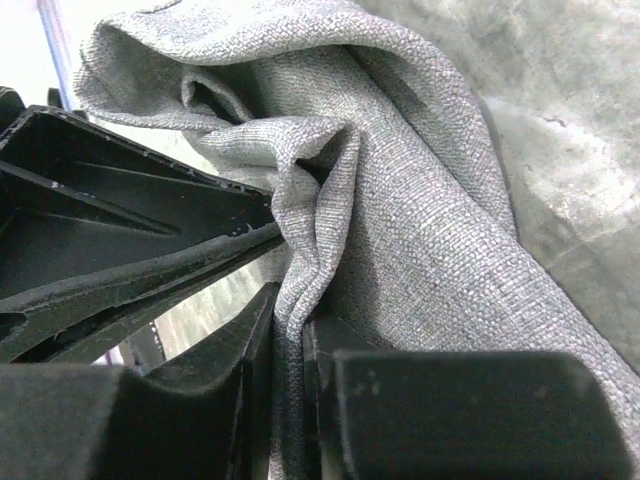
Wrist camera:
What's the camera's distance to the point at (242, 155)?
4.8 in.
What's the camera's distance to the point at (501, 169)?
3.9 in.
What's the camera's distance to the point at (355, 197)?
4.3 in.
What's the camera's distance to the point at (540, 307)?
3.4 in.
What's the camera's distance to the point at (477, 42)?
3.9 in.
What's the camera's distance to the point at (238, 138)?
4.7 in.
